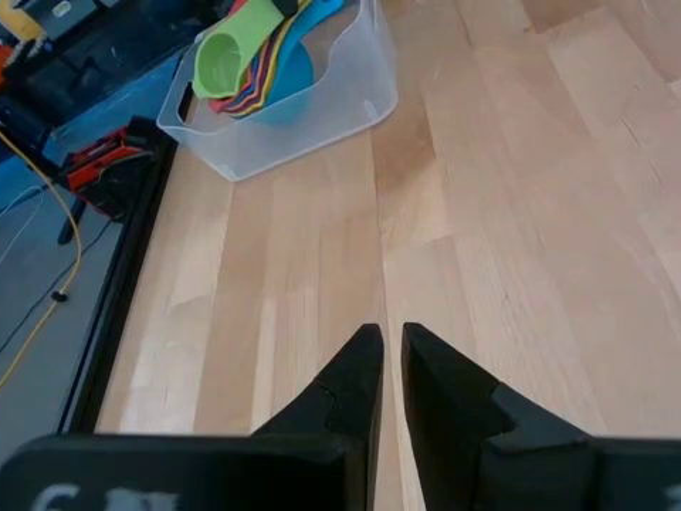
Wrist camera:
Comparing the surface at x=321, y=310 with the green cup seen at x=231, y=56, the nearer to the camera is the surface at x=321, y=310.
The z-distance from the camera to the surface at x=148, y=210 is 47.4 centimetres.
A string stretched from the green cup seen at x=231, y=56 to the surface at x=247, y=198 would measure 11.9 centimetres.
In camera coordinates, the surface at x=214, y=300 has a depth of 35.8 centimetres.
